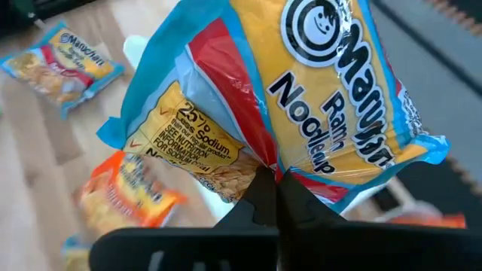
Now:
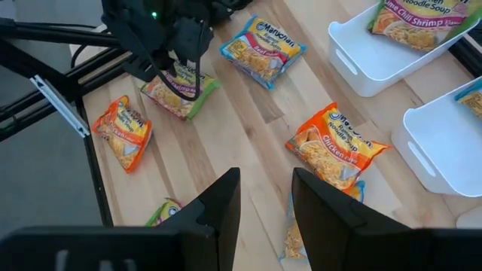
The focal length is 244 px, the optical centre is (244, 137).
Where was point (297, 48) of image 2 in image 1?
[109, 67]
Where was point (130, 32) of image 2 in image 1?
moved
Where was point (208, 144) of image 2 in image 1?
out of view
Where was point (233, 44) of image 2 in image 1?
[20, 58]
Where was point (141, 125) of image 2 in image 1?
out of view
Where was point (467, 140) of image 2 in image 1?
hidden
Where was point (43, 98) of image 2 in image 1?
out of view
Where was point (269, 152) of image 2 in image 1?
[53, 207]
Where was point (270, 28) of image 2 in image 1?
[77, 41]
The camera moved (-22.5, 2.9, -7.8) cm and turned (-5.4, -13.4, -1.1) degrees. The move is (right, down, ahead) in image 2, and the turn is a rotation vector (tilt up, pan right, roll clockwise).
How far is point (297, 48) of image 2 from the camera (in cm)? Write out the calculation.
In image 1: (109, 67)
Lens distortion: small
With the camera's turn undone = (109, 67) rotated by (5.4, 13.4, 1.1) degrees = (175, 47)
Shift in x = 175 − 297 = -122 px
Pixels from centre = 175 − 244 = -69 px
Depth = (focal length × move right − pixels from centre × move ahead) / shift = (244 × (-22.5) − (-69) × (-7.8)) / (-122) = (-5490 − 538.2) / (-122) = -6028.2 / (-122) = 49.4 cm
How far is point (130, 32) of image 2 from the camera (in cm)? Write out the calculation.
In image 1: it moved, so can't triangulate
Depth by eye ≈ 30.6 cm
